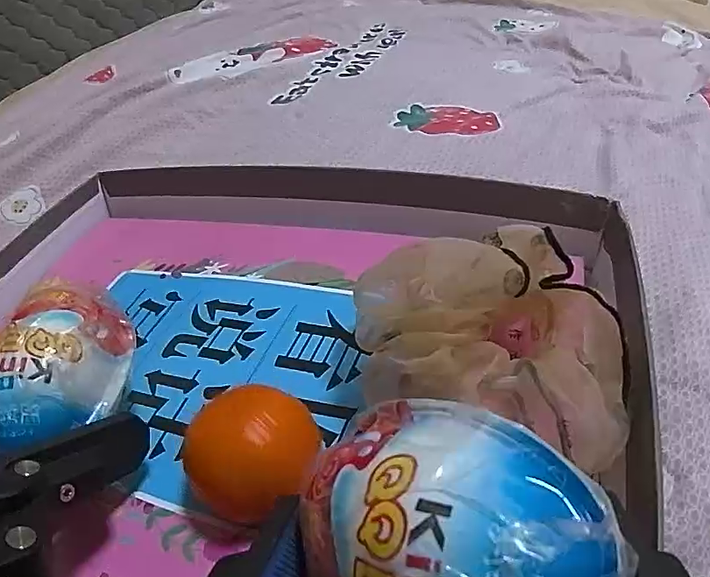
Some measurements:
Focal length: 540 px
closest to lens, the spot at (98,49) or the spot at (671,259):
the spot at (671,259)
closest to lens, the spot at (398,24) or the spot at (615,430):
the spot at (615,430)
closest to lens, the spot at (8,481) or the spot at (408,90):
the spot at (8,481)
the spot at (615,430) to the spot at (408,90) straight line:
37 centimetres
the spot at (514,361) depth value:
15 centimetres
